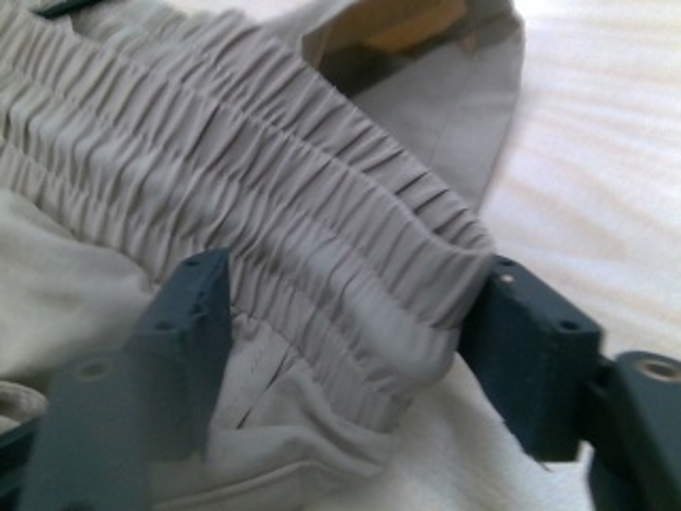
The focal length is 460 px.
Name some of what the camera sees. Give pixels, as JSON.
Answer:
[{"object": "gathered waistband", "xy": [279, 192]}]

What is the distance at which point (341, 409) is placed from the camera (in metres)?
0.10

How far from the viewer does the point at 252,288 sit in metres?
0.12

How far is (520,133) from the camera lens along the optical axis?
6.91 inches

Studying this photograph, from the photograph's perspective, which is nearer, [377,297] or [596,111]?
[377,297]

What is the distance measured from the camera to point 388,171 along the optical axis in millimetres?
105

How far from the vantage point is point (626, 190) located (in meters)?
0.15

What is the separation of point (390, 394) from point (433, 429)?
0.03 metres

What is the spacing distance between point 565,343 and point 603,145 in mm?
124

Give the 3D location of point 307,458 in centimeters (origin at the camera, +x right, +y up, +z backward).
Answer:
(-0.7, -4.3, -9.7)

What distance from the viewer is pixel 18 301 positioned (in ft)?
0.42

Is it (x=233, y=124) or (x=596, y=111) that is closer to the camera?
(x=233, y=124)

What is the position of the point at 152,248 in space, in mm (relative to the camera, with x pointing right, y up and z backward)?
(-56, 2, -133)

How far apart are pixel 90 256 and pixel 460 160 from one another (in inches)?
5.11

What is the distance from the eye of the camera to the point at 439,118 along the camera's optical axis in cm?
18.5

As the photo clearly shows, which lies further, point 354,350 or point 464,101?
point 464,101

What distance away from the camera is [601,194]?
0.15 metres

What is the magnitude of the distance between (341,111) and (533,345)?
7.3cm
